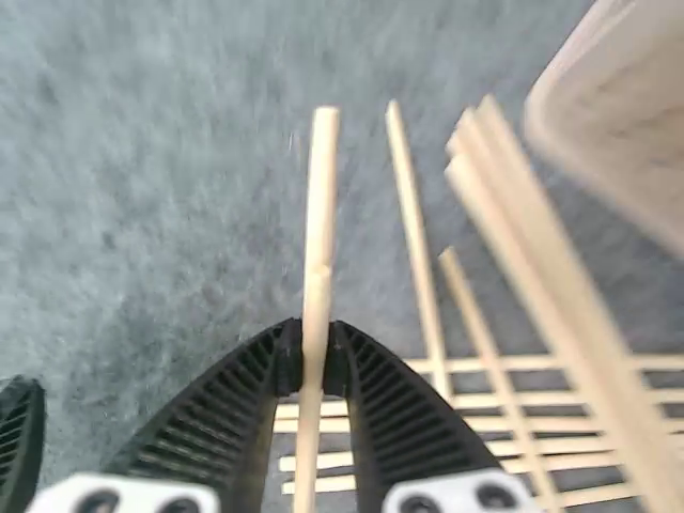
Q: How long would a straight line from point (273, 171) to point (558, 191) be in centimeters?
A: 12.4
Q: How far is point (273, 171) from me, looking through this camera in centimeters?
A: 21.7
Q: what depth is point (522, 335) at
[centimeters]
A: 21.3
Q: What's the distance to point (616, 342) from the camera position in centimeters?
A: 20.9
